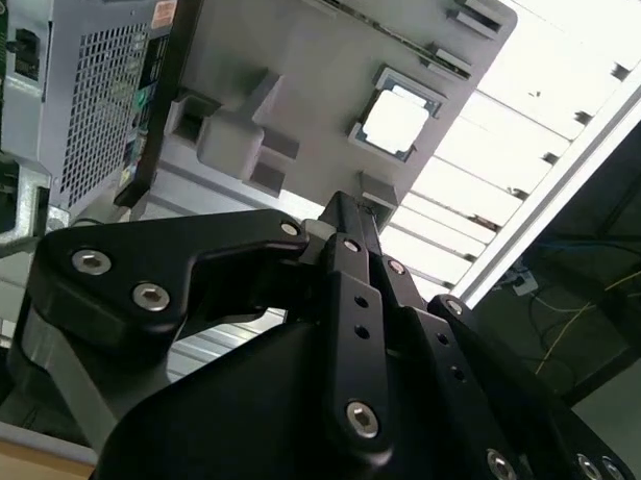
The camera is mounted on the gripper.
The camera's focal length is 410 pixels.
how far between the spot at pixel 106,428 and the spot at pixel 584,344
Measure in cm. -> 184.5
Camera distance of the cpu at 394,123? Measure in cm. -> 32.8
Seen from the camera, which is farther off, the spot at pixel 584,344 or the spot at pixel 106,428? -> spot at pixel 584,344
